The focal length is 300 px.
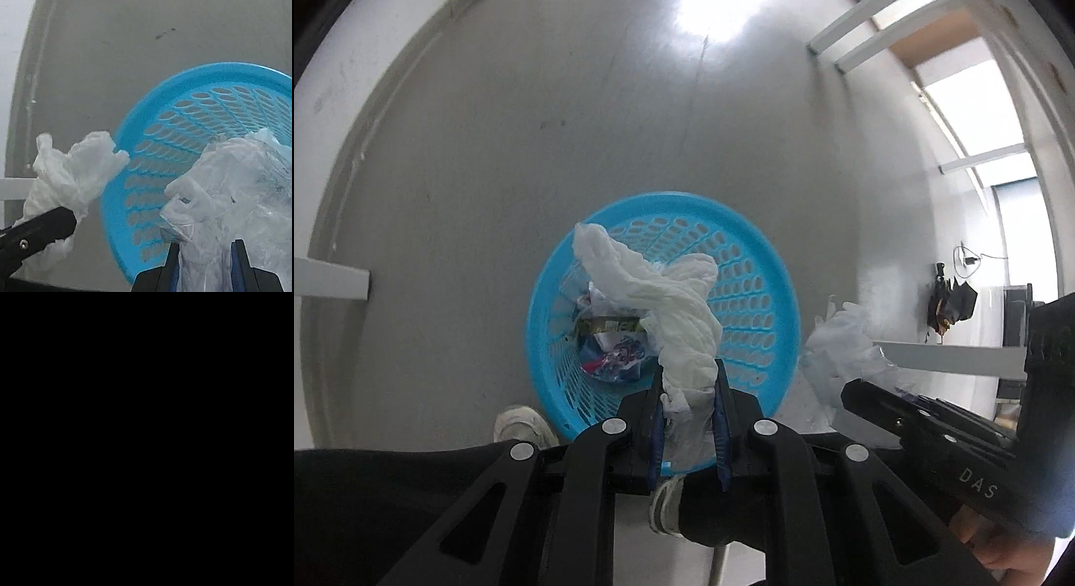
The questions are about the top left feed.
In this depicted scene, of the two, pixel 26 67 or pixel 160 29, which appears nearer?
pixel 160 29

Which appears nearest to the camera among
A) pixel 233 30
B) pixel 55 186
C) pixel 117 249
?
pixel 55 186

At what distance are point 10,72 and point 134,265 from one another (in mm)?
754

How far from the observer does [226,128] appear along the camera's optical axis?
0.370 m

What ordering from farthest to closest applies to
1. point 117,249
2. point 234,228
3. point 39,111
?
point 39,111
point 117,249
point 234,228

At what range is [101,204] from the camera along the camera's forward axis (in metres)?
0.319

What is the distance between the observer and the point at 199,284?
10.6cm

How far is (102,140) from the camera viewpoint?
0.183 metres

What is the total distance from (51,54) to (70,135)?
0.285 metres

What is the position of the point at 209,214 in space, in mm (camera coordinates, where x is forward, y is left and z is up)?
(125, -28, -30)

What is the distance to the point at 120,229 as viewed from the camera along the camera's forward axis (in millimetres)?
313

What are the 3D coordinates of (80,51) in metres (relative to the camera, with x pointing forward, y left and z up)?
(0.744, 0.180, 0.250)

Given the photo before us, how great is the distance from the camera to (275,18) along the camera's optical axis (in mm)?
462

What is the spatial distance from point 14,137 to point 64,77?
0.229 meters

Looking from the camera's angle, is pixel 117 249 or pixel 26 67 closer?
pixel 117 249

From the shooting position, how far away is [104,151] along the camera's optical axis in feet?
0.596

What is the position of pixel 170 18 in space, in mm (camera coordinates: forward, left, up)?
(592, -42, 275)

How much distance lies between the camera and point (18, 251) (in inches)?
5.20

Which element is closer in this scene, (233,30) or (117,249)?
(117,249)

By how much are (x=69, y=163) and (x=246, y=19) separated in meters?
0.462

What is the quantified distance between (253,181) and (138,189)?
22.2 cm

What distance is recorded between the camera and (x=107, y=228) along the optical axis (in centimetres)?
30.8

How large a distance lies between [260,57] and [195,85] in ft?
0.855
